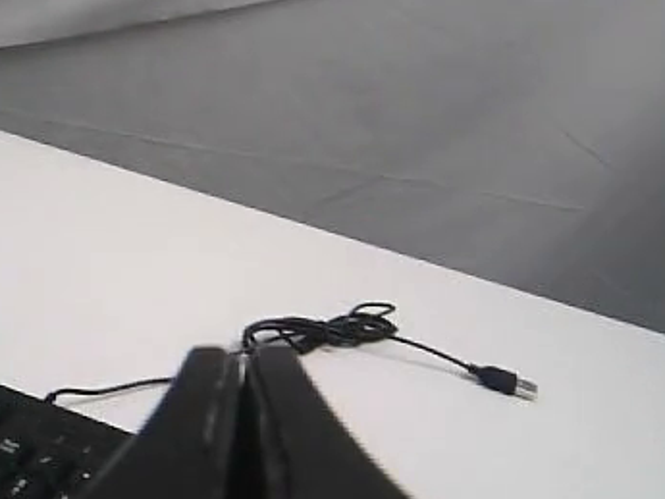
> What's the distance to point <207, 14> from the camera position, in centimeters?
About 111.6 cm.
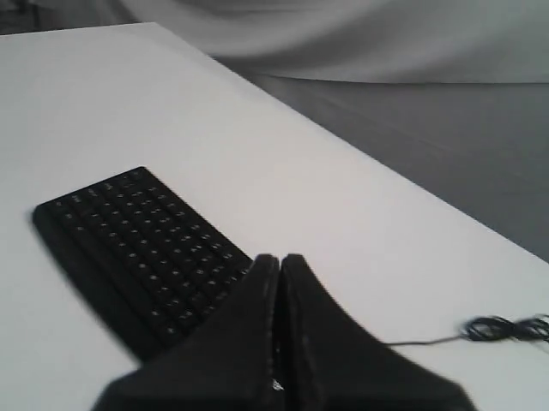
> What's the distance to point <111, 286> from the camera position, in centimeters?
About 40.8 cm.
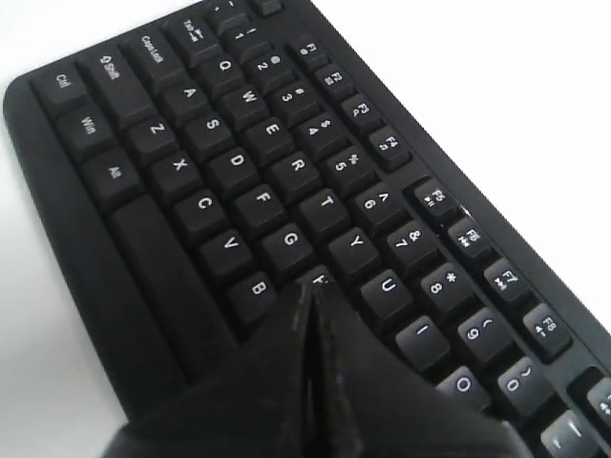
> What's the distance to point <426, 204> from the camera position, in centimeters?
About 17.6 cm.
